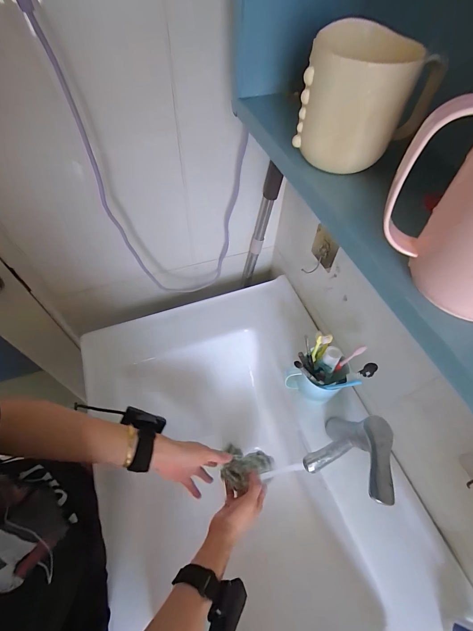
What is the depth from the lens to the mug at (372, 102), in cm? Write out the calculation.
Edge pixels: (389, 28), (323, 171)
Actual span across the view ≈ 12.2 cm
Apparent span = √((389 - 323)² + (171 - 28)²) = 157 px
Focal length ≈ 290 px
Distance = focal length · actual span / apparent span = 290 · 12.2 / 157 = 22.5 cm
